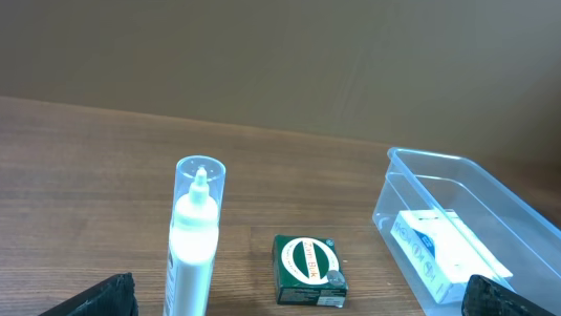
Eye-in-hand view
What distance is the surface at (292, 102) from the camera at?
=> Approximately 609mm.
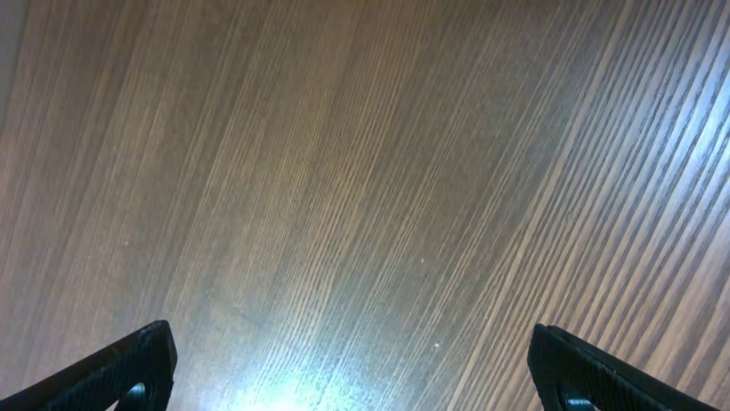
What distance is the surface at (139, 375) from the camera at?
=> Approximately 78mm.
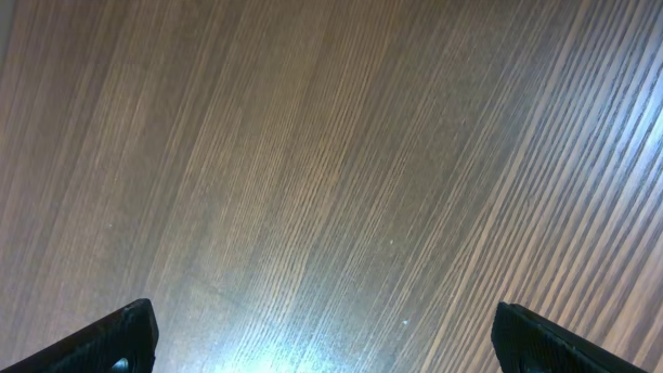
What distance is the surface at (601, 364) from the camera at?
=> Approximately 61mm.
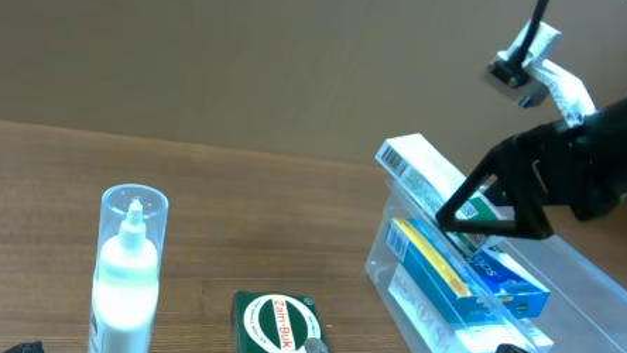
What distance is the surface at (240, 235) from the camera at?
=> Approximately 447mm.
